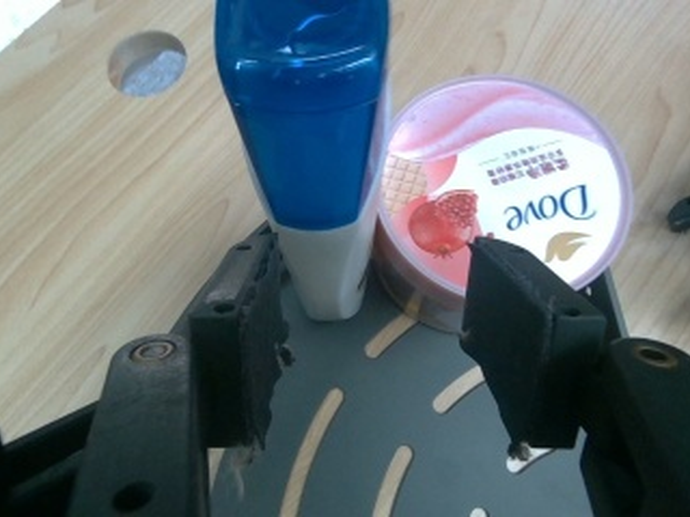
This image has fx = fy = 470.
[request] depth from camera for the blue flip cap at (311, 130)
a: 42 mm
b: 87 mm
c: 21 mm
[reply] b
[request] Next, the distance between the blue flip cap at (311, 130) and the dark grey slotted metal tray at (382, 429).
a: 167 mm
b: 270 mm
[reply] a
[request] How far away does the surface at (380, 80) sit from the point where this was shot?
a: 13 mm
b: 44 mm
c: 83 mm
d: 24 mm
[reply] c
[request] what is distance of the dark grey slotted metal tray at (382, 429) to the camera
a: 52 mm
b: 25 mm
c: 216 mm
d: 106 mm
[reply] c
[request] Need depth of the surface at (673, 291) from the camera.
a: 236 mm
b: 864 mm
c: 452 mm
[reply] a
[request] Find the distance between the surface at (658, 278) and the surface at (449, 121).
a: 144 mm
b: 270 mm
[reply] a
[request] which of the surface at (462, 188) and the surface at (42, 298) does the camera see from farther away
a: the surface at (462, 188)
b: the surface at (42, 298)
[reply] b
